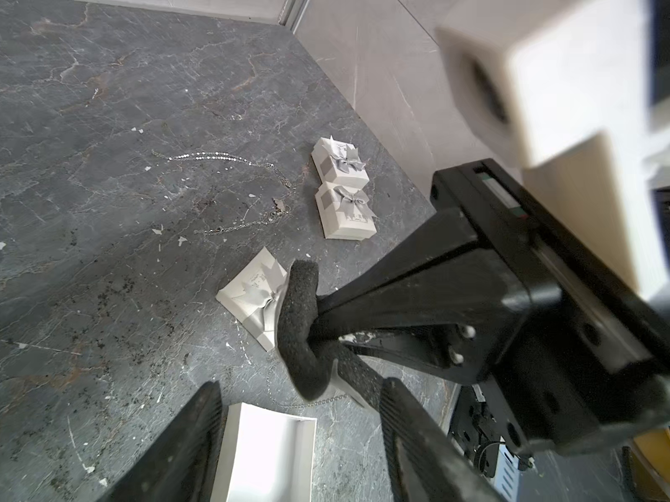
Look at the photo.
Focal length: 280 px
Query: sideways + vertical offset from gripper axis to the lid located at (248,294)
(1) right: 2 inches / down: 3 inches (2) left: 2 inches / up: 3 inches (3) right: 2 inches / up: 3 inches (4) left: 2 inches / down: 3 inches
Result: (4) left: 2 inches / down: 3 inches
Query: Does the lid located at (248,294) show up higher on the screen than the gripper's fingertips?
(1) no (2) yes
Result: (2) yes
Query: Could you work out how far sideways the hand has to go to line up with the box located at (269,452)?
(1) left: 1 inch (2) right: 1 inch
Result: (1) left: 1 inch
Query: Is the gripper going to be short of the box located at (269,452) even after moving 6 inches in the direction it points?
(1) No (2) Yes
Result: (1) No
